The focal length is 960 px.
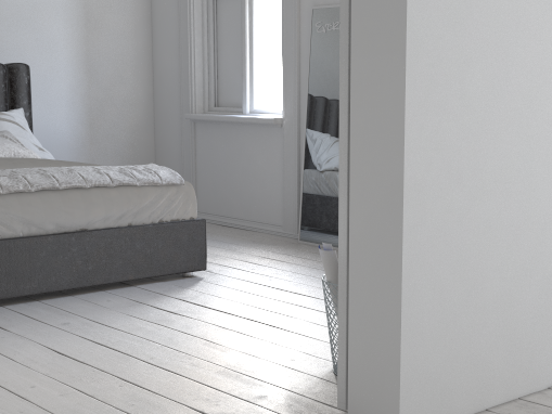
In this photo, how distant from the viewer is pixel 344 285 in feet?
9.70

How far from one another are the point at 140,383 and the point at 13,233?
59.8 inches

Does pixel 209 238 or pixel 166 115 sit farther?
pixel 166 115

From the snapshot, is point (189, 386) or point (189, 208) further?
point (189, 208)

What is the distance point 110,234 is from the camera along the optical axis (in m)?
4.95

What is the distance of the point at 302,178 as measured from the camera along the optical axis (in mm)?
6448

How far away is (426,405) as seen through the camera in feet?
9.41

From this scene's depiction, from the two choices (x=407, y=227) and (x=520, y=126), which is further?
(x=520, y=126)

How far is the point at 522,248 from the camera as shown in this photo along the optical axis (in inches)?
122

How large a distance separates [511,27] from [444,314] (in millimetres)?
912

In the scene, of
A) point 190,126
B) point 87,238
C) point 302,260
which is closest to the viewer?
point 87,238

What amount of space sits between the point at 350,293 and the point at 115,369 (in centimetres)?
111

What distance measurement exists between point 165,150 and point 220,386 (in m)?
4.73

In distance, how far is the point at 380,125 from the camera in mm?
2769

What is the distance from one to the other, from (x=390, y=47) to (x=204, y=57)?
491 centimetres

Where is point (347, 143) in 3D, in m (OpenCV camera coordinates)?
(0.22, -0.19, 2.90)

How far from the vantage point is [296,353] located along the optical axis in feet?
12.3

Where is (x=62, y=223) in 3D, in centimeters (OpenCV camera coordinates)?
(-102, 8, 475)

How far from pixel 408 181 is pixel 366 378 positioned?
0.63m

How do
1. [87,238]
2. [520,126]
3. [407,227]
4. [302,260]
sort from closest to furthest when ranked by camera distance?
[407,227] → [520,126] → [87,238] → [302,260]

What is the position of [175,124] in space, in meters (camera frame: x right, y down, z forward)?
(-0.79, -0.65, 7.77)

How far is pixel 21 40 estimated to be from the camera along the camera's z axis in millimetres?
7258

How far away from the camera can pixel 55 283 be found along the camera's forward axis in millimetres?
4780
